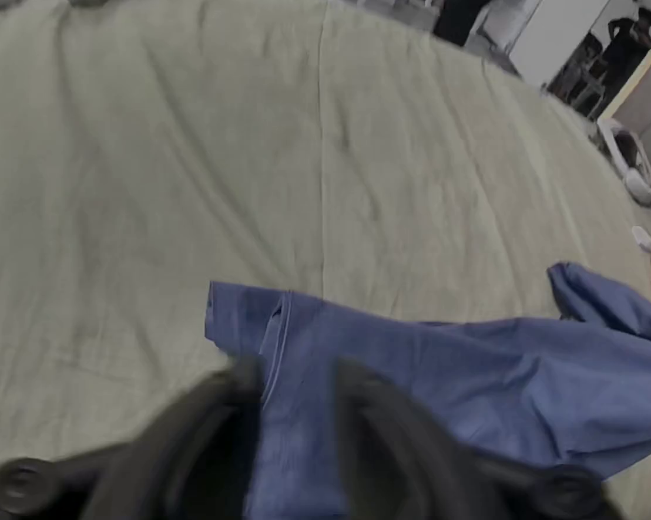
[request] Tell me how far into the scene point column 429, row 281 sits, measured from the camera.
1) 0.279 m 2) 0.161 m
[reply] 1
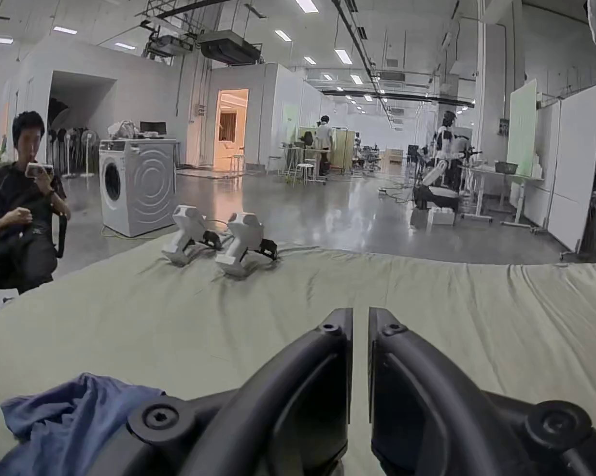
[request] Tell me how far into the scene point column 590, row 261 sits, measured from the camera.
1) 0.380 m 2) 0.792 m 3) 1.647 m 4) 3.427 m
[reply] 3
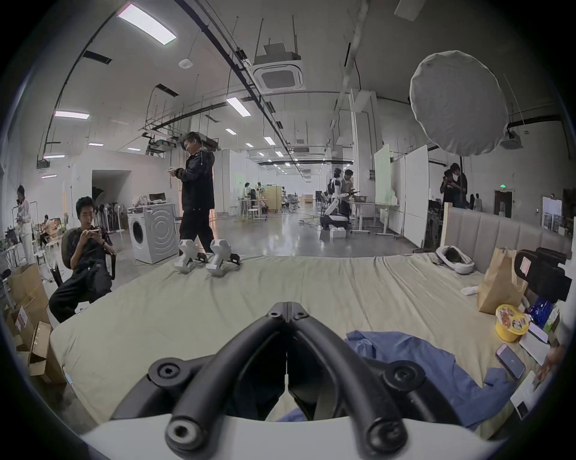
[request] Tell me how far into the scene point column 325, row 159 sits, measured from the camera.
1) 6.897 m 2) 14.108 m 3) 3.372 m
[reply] 1
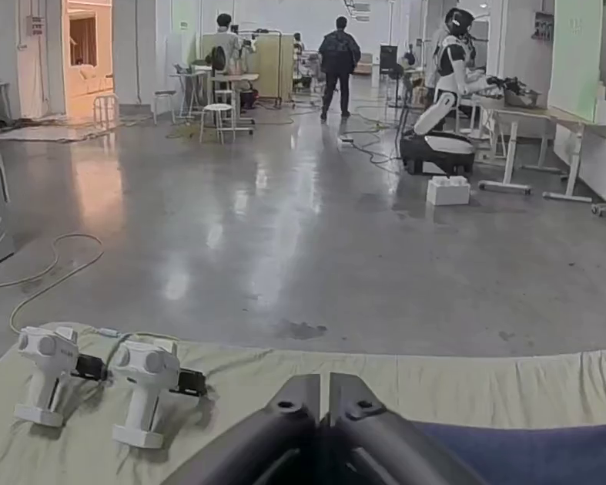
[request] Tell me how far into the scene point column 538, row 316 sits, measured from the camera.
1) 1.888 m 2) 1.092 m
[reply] 1
